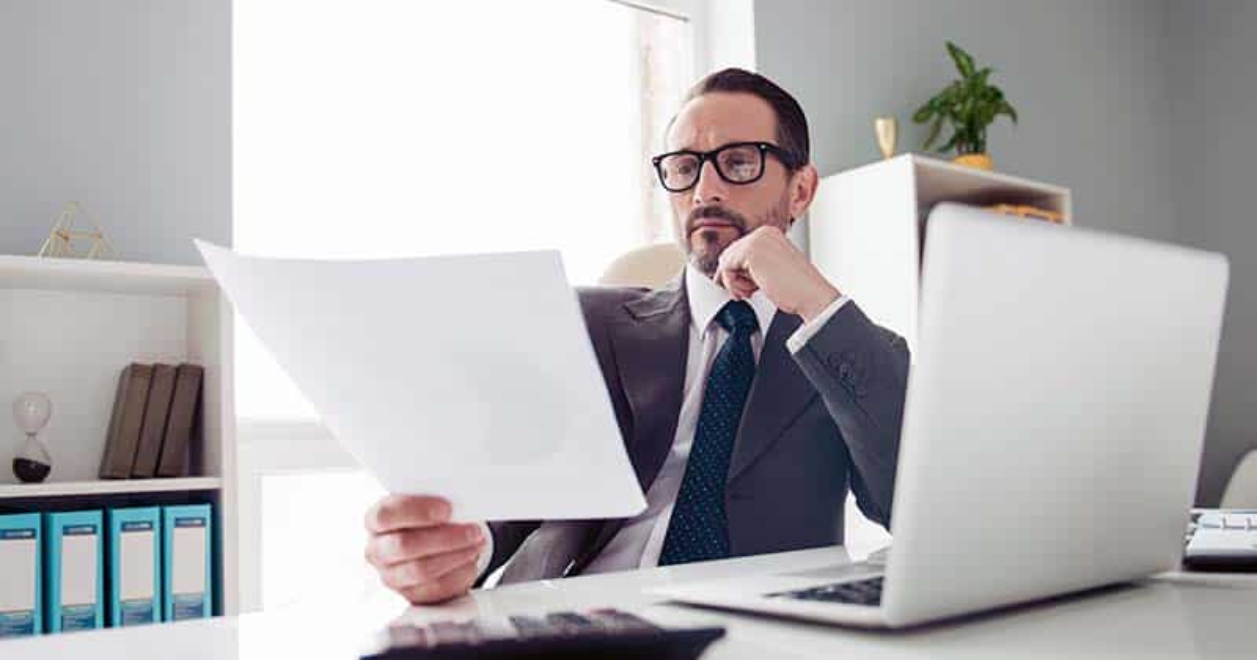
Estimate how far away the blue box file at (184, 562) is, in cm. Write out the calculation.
Edges: (186, 505), (188, 619)
Actual size ≈ 23.0 cm
Size in the image = √((188 - 186)² + (619 - 505)²) = 114 px
Focal length ≈ 1130 px
Depth = focal length × actual size / size in the image = 1130 × 23.0 / 114 = 228.0 cm
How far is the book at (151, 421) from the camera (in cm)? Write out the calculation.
Edges: (166, 364), (143, 478)
Actual size ≈ 24.3 cm
Size in the image = √((166 - 143)² + (478 - 364)²) = 116 px
Depth = focal length × actual size / size in the image = 1130 × 24.3 / 116 = 236.7 cm
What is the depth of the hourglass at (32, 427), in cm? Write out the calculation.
Edges: (32, 391), (31, 483)
Actual size ≈ 18.6 cm
Size in the image = √((32 - 31)² + (483 - 391)²) = 92 px
Depth = focal length × actual size / size in the image = 1130 × 18.6 / 92 = 228.5 cm
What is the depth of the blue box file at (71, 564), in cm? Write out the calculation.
Edges: (75, 511), (74, 631)
Actual size ≈ 22.8 cm
Size in the image = √((75 - 74)² + (631 - 511)²) = 120 px
Depth = focal length × actual size / size in the image = 1130 × 22.8 / 120 = 214.7 cm
